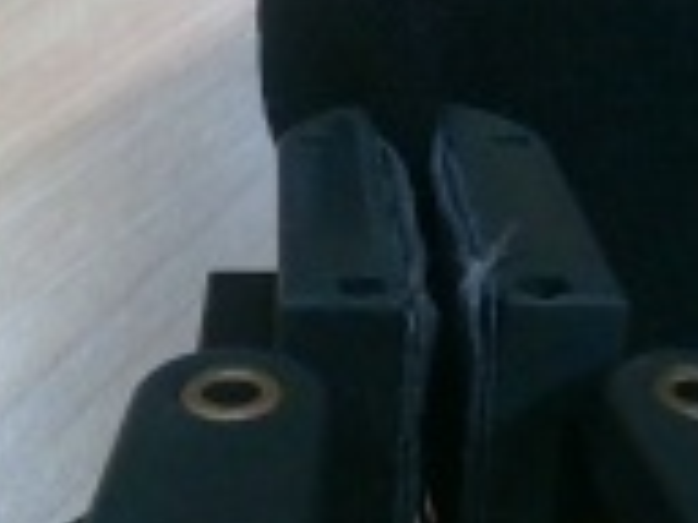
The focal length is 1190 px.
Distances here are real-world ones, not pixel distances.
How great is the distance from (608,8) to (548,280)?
0.07 m

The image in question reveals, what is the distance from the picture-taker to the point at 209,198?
0.591 feet

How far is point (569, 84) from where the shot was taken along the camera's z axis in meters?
0.14

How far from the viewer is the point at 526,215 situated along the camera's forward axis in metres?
0.09

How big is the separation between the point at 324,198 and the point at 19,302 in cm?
9.3

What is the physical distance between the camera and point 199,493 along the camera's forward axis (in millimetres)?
64

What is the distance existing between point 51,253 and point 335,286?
104mm

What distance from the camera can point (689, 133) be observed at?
14.2 cm

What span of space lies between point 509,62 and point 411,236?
0.05 metres

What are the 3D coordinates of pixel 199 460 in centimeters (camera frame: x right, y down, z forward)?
(-0.8, 1.1, 6.7)

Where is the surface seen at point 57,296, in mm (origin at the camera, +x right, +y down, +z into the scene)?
(-43, 5, 172)

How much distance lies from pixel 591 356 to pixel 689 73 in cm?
7.9

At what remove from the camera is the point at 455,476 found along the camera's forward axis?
0.09 metres

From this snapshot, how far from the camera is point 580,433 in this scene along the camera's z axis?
0.08 m

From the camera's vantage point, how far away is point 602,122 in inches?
5.37

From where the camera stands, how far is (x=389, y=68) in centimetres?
11.3

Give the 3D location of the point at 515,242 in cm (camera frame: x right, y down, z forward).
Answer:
(1.1, -0.1, 8.2)

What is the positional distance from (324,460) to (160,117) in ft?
0.41
